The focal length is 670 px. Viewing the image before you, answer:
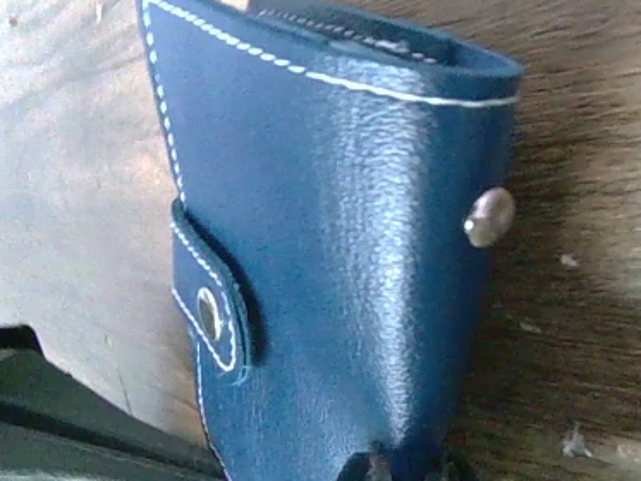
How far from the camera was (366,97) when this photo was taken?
7.1 centimetres

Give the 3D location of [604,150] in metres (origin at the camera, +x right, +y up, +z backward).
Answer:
(0.035, 0.011, -0.080)

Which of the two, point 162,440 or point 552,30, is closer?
point 552,30

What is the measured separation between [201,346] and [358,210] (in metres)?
0.070

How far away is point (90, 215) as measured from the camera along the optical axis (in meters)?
0.240

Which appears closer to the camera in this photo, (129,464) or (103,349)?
(129,464)

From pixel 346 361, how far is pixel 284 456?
35 mm

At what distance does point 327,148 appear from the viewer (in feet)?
0.261

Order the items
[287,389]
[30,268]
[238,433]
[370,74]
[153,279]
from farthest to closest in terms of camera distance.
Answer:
[30,268] → [153,279] → [238,433] → [287,389] → [370,74]

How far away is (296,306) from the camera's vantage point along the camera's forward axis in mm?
97

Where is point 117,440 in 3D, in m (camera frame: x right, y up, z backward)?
(-0.046, -0.046, -0.160)

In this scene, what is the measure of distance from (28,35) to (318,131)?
0.226m

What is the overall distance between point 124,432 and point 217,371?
4.3 cm

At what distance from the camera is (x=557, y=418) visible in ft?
0.299

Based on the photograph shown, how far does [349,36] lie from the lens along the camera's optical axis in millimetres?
87

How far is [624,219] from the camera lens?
3.10 inches

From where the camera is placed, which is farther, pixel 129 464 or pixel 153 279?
pixel 153 279

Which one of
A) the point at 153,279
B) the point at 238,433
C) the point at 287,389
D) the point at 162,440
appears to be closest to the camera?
the point at 287,389

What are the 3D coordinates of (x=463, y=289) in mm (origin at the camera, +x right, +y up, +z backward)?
(16, -6, -74)

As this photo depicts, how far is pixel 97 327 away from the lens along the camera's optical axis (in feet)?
0.831

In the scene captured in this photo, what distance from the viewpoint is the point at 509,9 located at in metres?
0.088

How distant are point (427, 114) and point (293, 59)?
2.3 cm

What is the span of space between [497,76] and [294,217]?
0.116 feet
